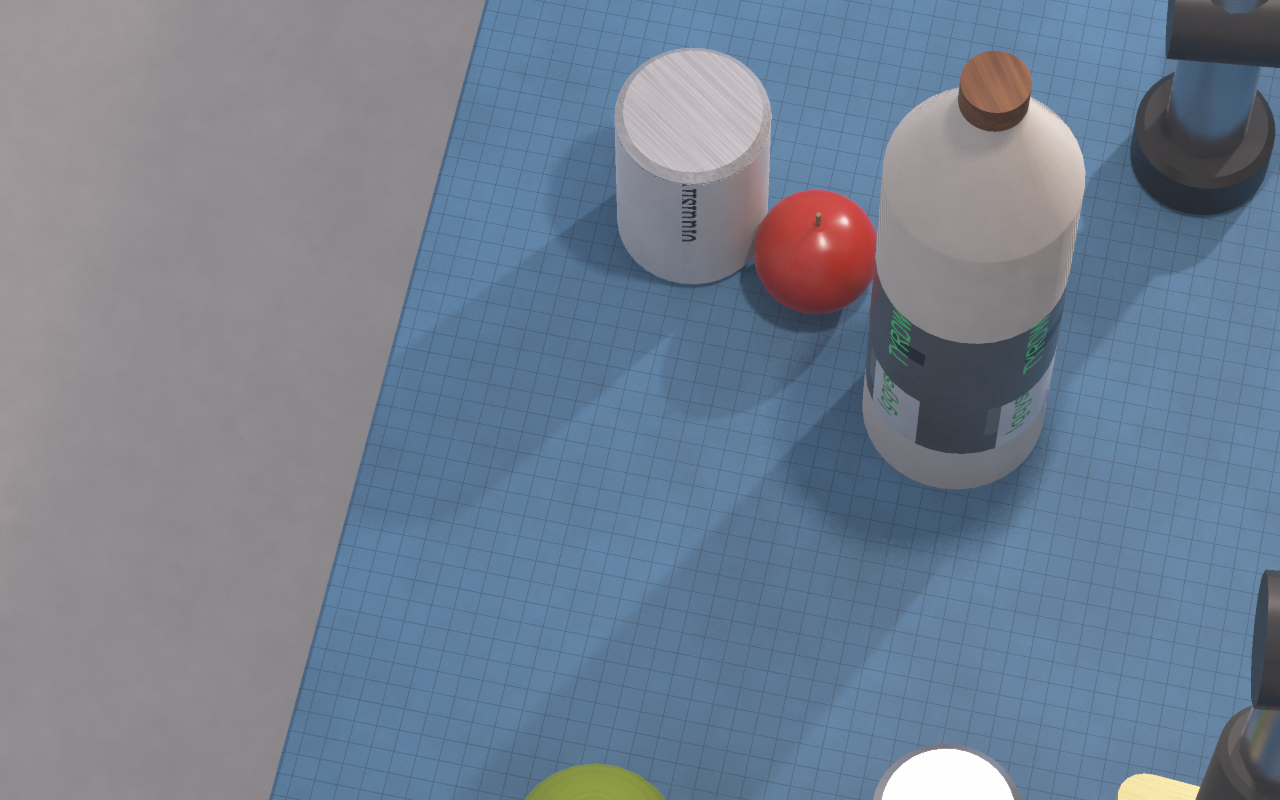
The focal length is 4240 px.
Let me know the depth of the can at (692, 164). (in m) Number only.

1.99

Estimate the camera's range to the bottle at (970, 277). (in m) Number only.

1.84

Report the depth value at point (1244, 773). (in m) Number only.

1.64

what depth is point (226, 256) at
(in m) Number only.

3.16

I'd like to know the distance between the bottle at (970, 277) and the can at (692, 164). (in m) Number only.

0.20

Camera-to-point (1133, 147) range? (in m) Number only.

2.09

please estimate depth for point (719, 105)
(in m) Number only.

2.00

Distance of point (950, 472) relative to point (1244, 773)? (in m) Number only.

0.40

